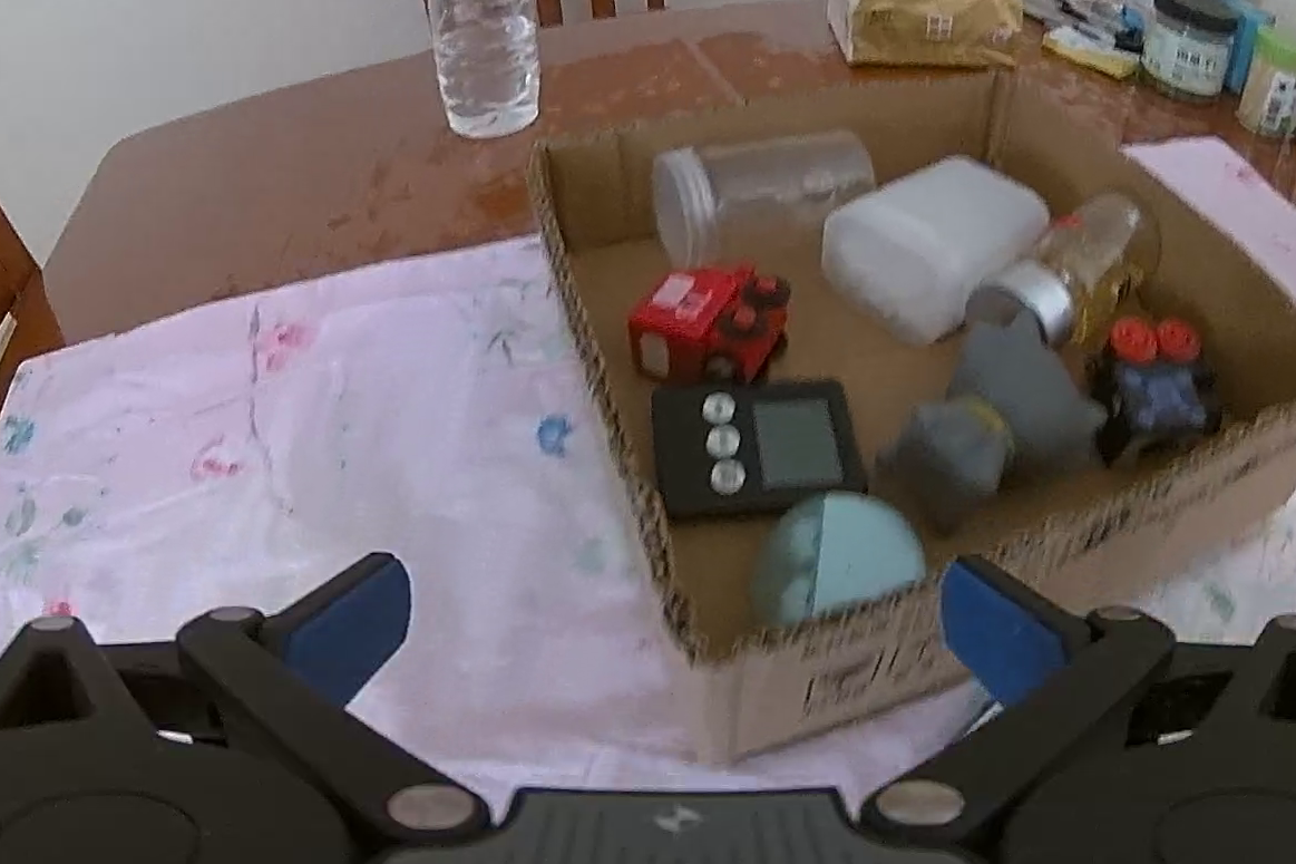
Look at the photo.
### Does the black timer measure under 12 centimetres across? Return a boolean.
true

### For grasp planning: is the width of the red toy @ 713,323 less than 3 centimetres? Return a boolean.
false

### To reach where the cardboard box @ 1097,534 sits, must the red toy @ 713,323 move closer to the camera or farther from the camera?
closer

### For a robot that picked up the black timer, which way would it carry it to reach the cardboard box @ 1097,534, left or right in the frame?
right

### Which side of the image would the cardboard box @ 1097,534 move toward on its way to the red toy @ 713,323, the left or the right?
left

